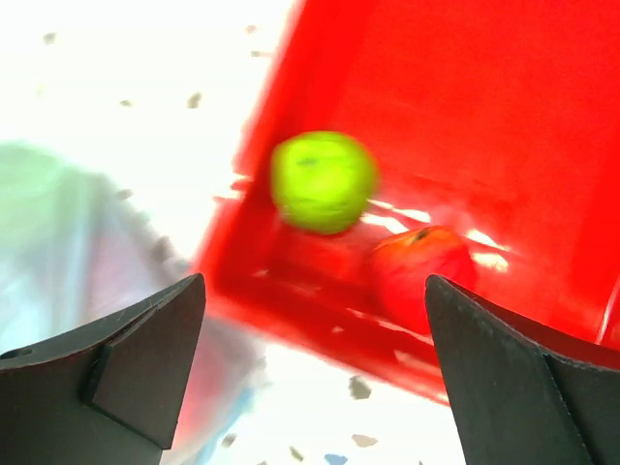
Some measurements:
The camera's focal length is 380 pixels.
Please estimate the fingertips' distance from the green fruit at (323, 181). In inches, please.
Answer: Around 3.6 inches, I'd say.
